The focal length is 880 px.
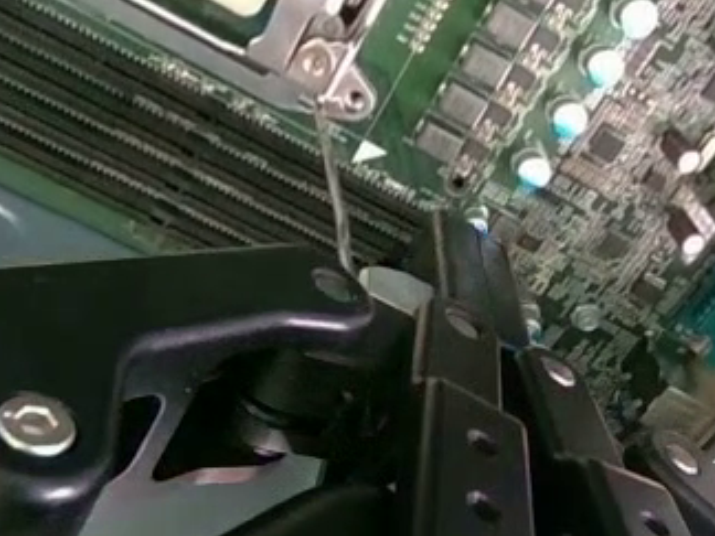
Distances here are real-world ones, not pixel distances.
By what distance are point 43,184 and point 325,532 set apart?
169 millimetres

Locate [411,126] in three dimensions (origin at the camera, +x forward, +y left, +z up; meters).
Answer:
(0.213, -0.013, 0.034)

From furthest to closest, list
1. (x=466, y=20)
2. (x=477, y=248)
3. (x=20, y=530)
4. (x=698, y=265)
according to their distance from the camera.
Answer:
(x=698, y=265) > (x=466, y=20) > (x=477, y=248) > (x=20, y=530)

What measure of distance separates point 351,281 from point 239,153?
109 mm

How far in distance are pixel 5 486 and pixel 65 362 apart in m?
0.016

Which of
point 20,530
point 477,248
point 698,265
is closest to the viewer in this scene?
point 20,530

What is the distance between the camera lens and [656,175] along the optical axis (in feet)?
0.699

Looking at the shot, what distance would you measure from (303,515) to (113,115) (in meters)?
0.154

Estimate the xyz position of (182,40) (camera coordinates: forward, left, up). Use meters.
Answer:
(0.204, 0.040, 0.051)

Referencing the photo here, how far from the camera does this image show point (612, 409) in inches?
9.61

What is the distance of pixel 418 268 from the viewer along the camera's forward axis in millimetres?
148

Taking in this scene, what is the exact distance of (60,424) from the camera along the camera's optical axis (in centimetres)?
7.3

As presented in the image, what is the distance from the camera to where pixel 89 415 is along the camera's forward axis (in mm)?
76

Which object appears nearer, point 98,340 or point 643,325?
point 98,340

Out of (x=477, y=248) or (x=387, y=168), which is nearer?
(x=477, y=248)

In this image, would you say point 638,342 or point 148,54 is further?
point 638,342

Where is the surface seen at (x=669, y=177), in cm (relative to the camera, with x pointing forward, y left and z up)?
(21.5, -7.7, 2.2)

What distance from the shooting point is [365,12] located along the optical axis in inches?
7.75

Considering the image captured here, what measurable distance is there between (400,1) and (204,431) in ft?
0.409

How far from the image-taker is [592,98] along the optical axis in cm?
20.5

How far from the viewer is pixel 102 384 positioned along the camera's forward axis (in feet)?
0.261

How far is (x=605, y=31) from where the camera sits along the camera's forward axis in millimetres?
199
